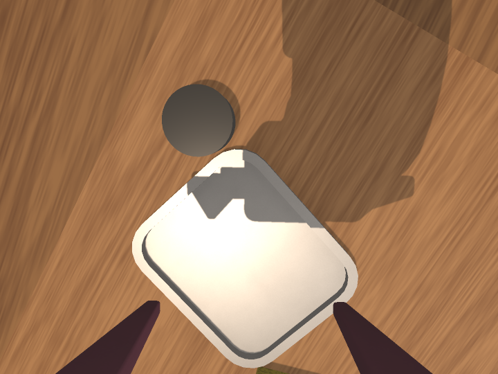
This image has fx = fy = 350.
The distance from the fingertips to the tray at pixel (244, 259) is 98mm.
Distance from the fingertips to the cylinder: 120mm.
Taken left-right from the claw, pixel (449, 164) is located 143mm right.
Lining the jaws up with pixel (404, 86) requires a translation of 108mm right and 111mm up.
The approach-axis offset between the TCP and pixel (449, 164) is 95mm.
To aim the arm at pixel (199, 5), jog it 32mm left and 164mm up.
